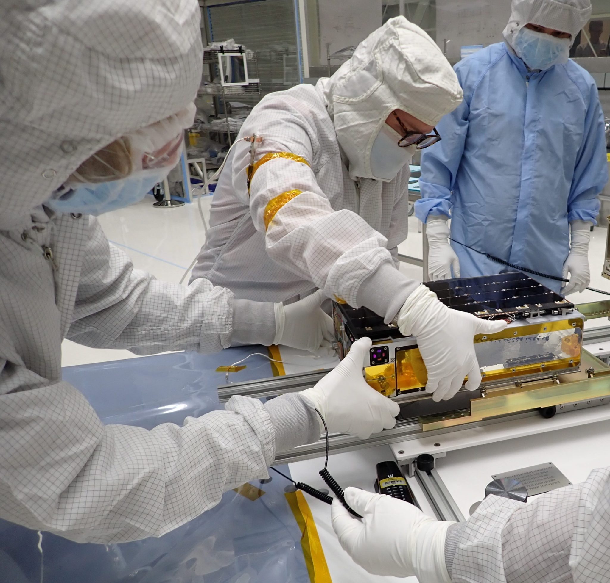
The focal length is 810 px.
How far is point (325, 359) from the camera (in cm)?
167.3
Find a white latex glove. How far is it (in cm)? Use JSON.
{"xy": [444, 341], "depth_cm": 129.4}
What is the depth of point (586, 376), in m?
1.416
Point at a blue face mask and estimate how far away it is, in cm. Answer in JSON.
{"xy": [107, 195], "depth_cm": 104.4}
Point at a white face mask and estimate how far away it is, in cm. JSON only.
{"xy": [388, 154], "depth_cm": 158.3}
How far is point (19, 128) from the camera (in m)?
0.923
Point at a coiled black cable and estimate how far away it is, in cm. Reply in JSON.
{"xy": [325, 479], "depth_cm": 127.0}
